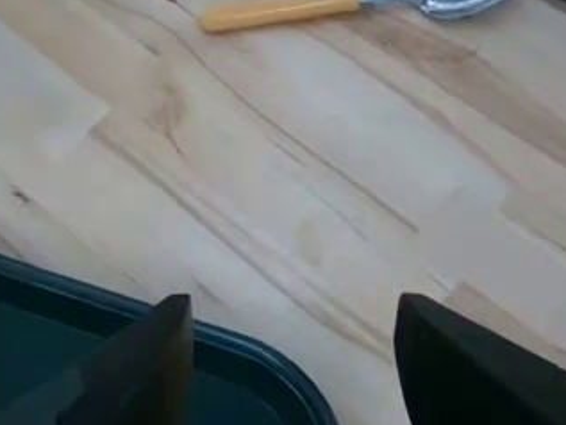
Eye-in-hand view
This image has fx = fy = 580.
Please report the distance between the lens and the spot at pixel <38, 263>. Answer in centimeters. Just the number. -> 30.7
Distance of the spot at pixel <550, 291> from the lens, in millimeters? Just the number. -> 301
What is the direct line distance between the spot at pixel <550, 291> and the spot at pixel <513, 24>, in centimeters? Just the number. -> 16.4
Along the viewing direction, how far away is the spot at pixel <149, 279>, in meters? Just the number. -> 0.304
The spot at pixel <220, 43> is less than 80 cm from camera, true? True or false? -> true
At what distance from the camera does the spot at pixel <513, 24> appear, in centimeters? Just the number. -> 35.9
